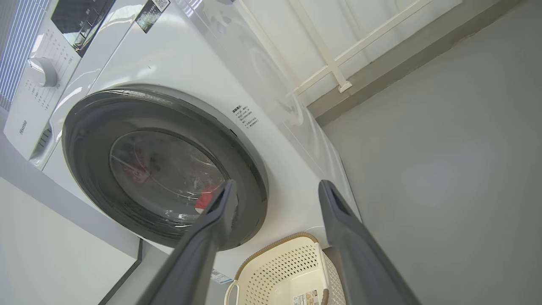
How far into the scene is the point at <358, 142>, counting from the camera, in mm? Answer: approx. 839 millimetres
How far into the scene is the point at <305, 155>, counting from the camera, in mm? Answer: approx. 450 millimetres
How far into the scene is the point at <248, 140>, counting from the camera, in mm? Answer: approx. 404 millimetres
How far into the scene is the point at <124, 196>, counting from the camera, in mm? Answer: approx. 538 millimetres
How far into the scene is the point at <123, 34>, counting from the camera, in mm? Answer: approx. 329 millimetres
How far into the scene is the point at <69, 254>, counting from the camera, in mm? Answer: approx. 1372 millimetres
